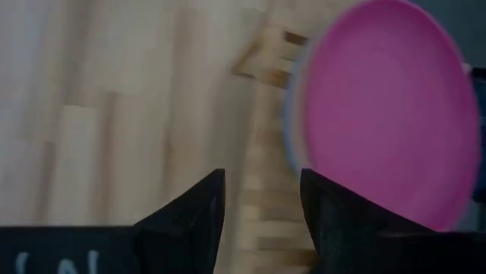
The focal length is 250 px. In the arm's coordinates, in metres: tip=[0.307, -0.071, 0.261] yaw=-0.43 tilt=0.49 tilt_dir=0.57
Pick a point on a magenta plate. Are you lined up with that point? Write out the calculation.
Magenta plate: pixel (387, 114)
Going straight down, the gripper lands at: (202, 163)
Error right in the image ≈ 0.128 m
Error up in the image ≈ 0.044 m
Image right, in the arm's axes = (cos(yaw), sin(yaw)) = (cos(-0.43), sin(-0.43)) = (0.909, -0.417)
Image up, in the arm's axes = (-sin(yaw), cos(yaw)) = (0.417, 0.909)
Move = error right × image right + error up × image up = 0.128 × (0.909, -0.417) + 0.044 × (0.417, 0.909) = (0.135, -0.013) m
Goal = tip + move = (0.307, -0.071) + (0.135, -0.013) = (0.442, -0.084) m
Length of the move = √(0.135² + (-0.013)²) = 0.136 m
Lined up (within 0.02 m)? 0.136 ≥ 0.02, so no
